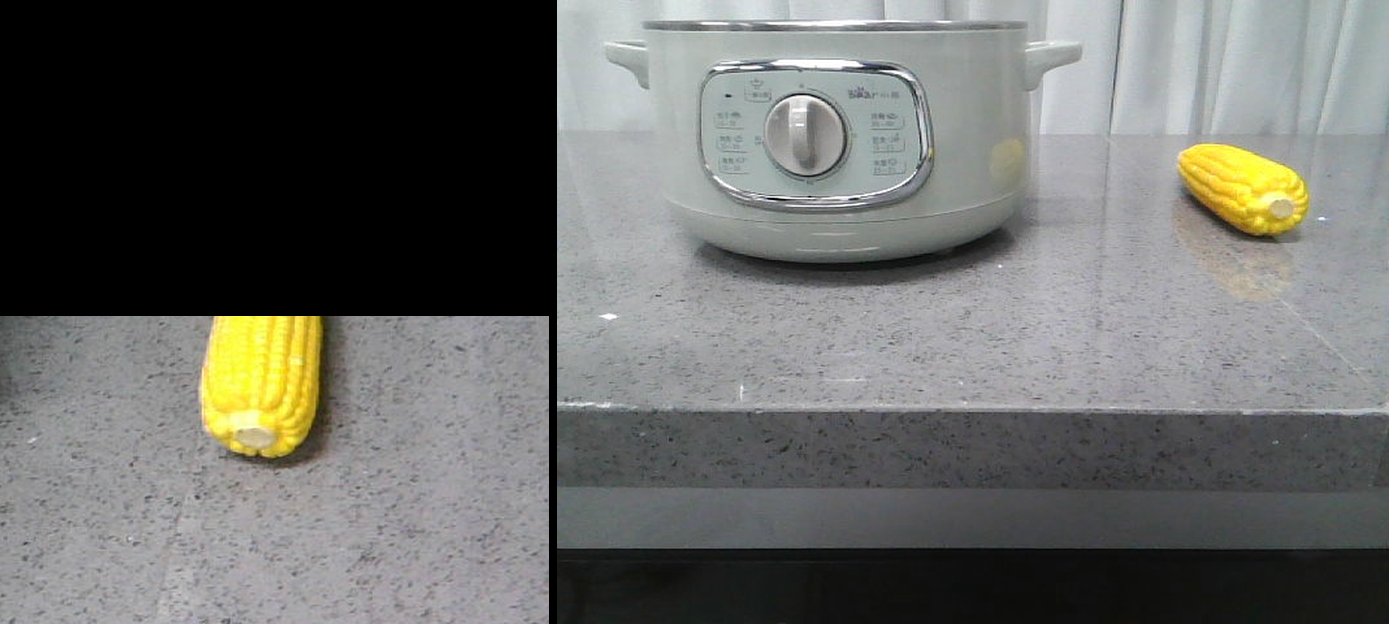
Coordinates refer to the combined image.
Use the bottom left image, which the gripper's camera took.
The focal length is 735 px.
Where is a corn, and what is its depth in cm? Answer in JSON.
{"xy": [267, 339], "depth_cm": 31.8}
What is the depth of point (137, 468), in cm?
34.1
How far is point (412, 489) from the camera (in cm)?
32.7
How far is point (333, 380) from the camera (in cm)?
36.7
